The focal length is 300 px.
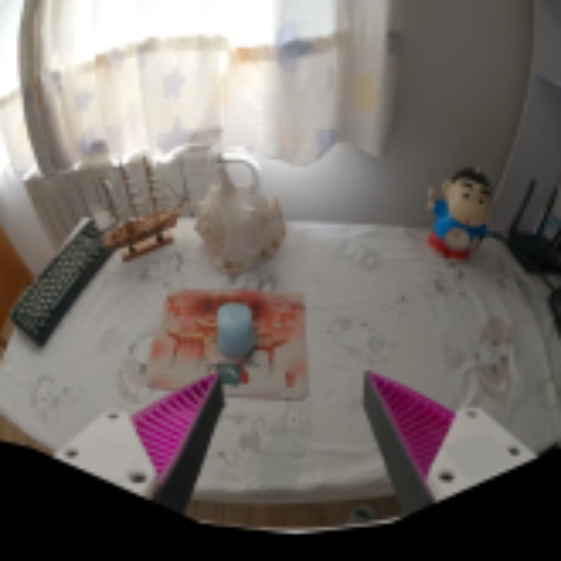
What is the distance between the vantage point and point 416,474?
0.067 metres

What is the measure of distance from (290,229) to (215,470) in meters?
0.539

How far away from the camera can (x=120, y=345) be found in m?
0.471

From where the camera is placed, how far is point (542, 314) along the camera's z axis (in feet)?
1.655

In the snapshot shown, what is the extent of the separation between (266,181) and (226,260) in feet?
1.375

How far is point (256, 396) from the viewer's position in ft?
1.407

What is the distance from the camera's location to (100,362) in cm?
44.2

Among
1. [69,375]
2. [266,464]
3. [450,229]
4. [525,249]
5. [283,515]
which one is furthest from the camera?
[283,515]

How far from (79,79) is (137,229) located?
57.0 cm

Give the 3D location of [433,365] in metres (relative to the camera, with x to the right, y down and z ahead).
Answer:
(0.265, 0.153, 0.458)

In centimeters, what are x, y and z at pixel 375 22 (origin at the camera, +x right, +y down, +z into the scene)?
(21.1, -59.2, 45.7)

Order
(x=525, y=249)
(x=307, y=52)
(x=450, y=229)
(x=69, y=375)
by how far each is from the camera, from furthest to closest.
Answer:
(x=525, y=249) > (x=450, y=229) > (x=307, y=52) > (x=69, y=375)

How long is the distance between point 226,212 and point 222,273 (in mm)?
125

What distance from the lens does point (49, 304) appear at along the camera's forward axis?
0.473 meters

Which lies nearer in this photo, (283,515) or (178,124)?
(178,124)

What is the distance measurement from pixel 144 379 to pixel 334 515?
89.0cm

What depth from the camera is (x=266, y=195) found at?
3.064 feet

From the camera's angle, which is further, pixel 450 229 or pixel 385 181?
pixel 385 181

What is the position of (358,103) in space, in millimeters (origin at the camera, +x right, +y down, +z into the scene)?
(201, -461, 660)

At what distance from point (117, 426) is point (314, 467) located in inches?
13.93

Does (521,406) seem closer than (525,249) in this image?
Yes

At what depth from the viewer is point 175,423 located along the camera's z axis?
0.328ft

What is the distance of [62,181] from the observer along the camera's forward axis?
78.0cm
